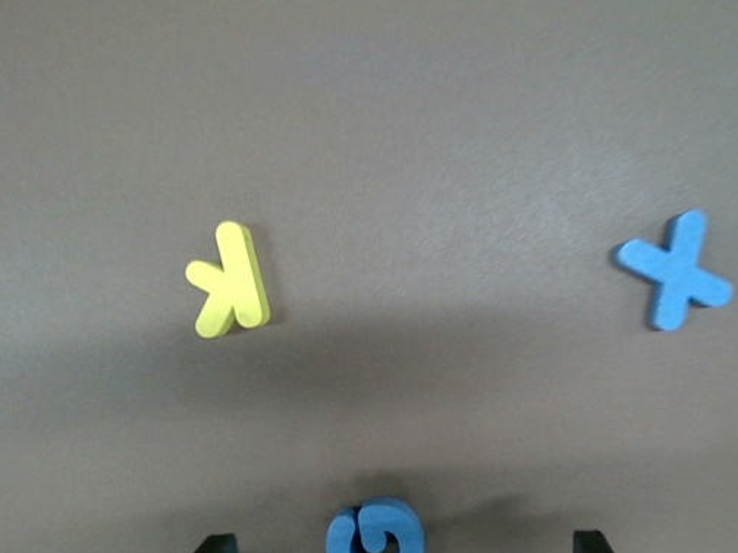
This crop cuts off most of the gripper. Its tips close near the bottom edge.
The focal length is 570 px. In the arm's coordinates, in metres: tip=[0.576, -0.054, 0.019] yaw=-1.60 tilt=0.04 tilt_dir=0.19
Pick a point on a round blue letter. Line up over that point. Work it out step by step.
Round blue letter: at (373, 547)
Where the gripper would land: (410, 518)
Offset right in the image ≈ -0.012 m
Offset up in the image ≈ -0.010 m
Image right, in the arm's axes = (cos(yaw), sin(yaw)) = (cos(-1.60), sin(-1.60)) = (-0.029, -1.000)
Image up, in the arm's axes = (-sin(yaw), cos(yaw)) = (1.000, -0.029)
Move = offset right * image right + offset up * image up = -0.012 * (-0.029, -1.000) + (-0.010) * (1.000, -0.029) = (-0.010, 0.012) m
New position = tip + move = (0.576, -0.054) + (-0.010, 0.012) = (0.566, -0.042) m
Length of the move = sqrt((-0.010)^2 + 0.012^2) = 0.016 m
Already lined up (within 0.02 m)? 0.016 < 0.02, so yes
